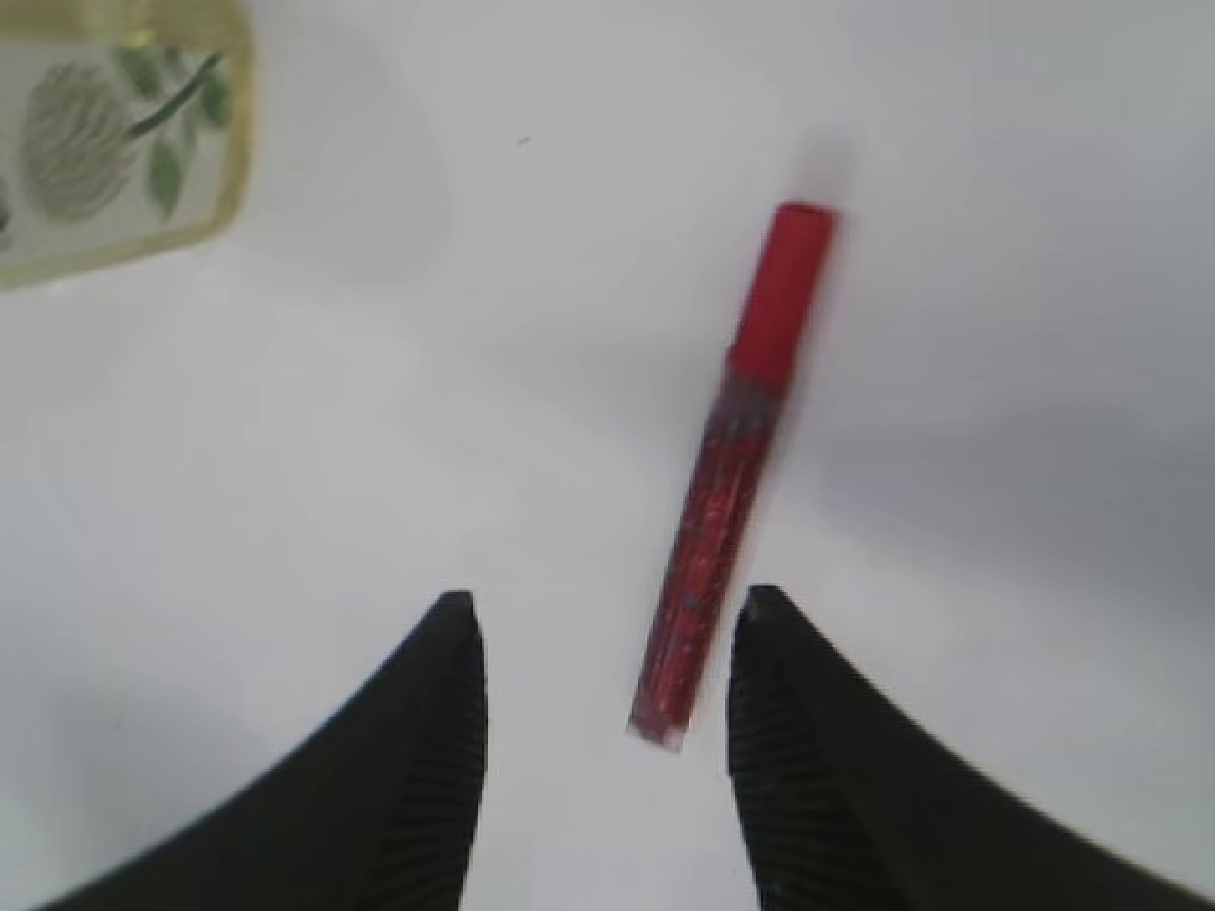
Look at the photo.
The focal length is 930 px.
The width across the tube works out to 0.014 m.
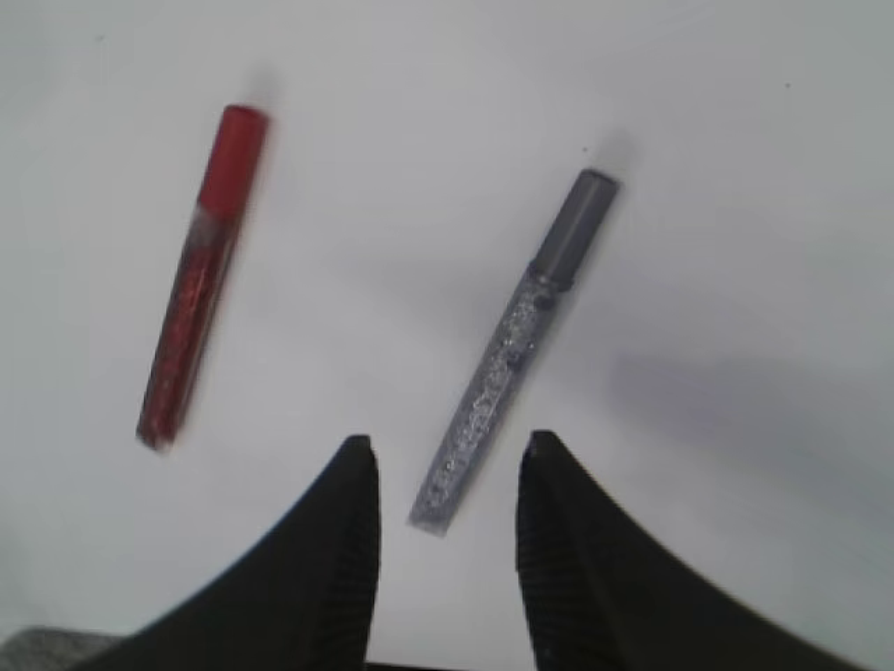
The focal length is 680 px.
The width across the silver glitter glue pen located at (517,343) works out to 0.014 m.
